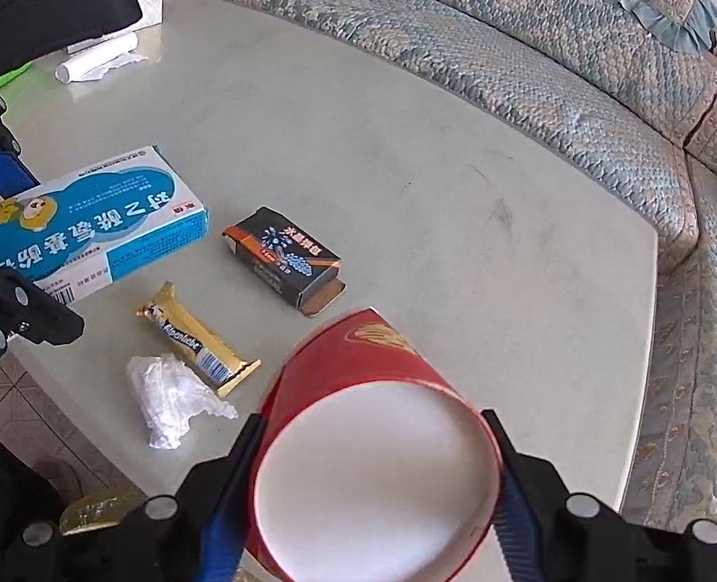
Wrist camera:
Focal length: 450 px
How far back from the lens is pixel 409,514 in inches? Answer: Around 3.4 inches.
How far back from the lens is pixel 33,102 in inches? Answer: Around 18.4 inches.
How far back from the lens is pixel 47,393 in inches? Answer: Around 11.1 inches.
How far back from the lens is pixel 441,190 in inches? Answer: Around 20.2 inches.
How far back from the lens is pixel 652,309 in inches? Answer: Around 19.5 inches.
How far back from the lens is pixel 267,326 in inches? Answer: Around 14.1 inches.
